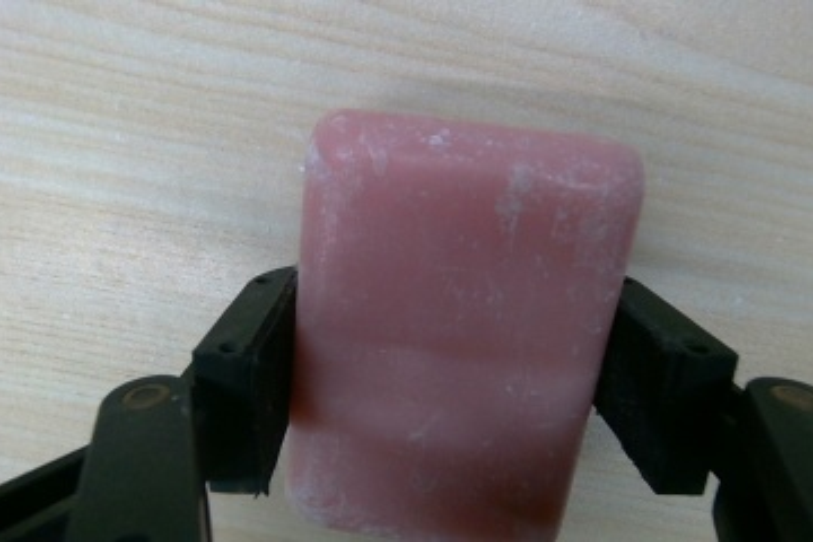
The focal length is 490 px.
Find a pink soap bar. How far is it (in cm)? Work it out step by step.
Pixel: (470, 220)
Opposite edges: (298, 314), (601, 349)
Apparent span = sqrt((601 - 298)**2 + (349 - 314)**2) = 305 px
Physical span ~ 4.4 cm
Depth = focal length * physical span / apparent span = 490 * 4.4 / 305 = 7.1 cm
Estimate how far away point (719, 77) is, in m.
0.092
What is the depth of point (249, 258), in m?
0.110
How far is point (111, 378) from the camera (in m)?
0.121
